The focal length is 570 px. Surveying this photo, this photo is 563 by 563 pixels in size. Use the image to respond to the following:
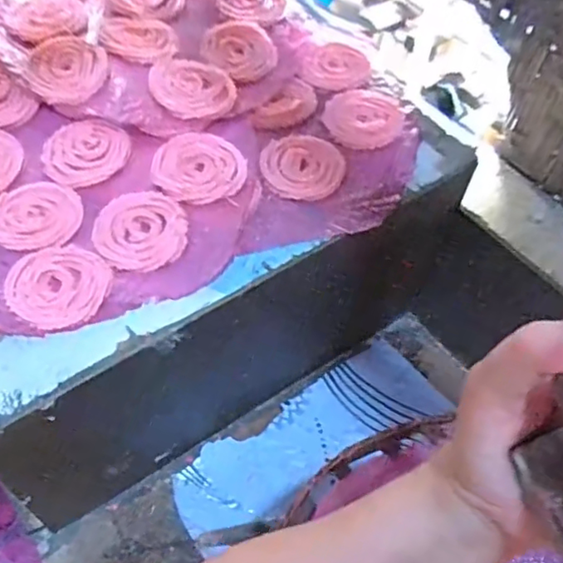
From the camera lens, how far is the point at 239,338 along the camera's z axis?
0.654 metres

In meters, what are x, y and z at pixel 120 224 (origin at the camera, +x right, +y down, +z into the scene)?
(-0.139, -0.040, 0.506)

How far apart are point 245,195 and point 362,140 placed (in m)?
0.145

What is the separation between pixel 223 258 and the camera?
495 mm

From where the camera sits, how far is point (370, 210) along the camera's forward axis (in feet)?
1.810

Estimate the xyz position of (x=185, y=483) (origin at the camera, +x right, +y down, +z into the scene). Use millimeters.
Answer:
(-109, 230, 601)

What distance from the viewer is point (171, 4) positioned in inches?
27.98

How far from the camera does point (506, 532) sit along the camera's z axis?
22.9cm

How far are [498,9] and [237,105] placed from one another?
1.230 ft

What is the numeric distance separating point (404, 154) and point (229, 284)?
0.758 feet

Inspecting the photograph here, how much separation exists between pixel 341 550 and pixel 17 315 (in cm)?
31.7

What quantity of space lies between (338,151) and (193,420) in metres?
0.318

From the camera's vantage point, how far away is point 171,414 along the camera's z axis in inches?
24.46

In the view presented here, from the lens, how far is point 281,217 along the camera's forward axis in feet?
1.760

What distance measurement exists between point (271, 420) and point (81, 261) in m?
0.300

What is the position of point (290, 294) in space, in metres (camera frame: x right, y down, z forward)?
(0.007, 0.024, 0.667)

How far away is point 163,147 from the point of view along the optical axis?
0.560m

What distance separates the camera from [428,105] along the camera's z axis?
2.964 ft
